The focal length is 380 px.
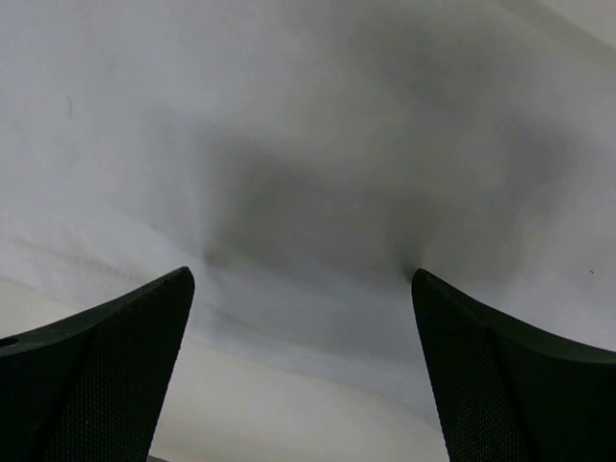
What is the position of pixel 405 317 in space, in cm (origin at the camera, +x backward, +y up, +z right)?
(-18.5, -4.4, 4.4)

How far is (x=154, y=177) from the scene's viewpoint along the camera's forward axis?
147mm

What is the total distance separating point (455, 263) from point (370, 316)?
4.9 centimetres

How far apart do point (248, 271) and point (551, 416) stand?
0.438 feet

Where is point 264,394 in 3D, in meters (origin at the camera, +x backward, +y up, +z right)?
(-0.227, -0.100, -0.032)

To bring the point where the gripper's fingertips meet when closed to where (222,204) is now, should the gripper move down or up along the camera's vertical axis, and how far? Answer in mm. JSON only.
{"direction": "up", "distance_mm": 29}

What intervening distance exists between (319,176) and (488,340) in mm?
84

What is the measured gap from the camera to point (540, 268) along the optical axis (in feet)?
0.54

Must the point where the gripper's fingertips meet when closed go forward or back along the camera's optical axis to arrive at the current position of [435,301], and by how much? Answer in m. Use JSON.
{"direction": "back", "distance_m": 0.030}

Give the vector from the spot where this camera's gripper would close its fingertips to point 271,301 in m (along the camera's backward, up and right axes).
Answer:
(-0.036, -0.017, -0.016)

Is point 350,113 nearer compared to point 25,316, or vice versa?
point 350,113

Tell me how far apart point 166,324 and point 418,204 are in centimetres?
10.2

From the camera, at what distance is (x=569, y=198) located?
14.4cm

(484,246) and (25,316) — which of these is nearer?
(484,246)

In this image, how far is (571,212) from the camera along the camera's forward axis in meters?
0.15

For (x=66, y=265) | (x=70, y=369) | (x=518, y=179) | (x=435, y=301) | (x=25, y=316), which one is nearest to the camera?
(x=70, y=369)

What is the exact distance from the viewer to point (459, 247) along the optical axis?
16.1 centimetres

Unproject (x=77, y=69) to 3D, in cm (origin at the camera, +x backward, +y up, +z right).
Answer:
(-12.7, 5.4, -8.1)

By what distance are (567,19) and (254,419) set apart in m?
0.26

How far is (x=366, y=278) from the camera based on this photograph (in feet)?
0.57

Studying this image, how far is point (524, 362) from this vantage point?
0.07m

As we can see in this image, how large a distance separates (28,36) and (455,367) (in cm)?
16.8

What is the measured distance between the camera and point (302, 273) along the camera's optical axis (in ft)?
0.57

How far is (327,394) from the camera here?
22.4cm

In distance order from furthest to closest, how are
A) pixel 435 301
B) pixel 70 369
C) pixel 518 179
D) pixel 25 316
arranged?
1. pixel 25 316
2. pixel 518 179
3. pixel 435 301
4. pixel 70 369

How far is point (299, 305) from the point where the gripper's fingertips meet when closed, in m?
0.04
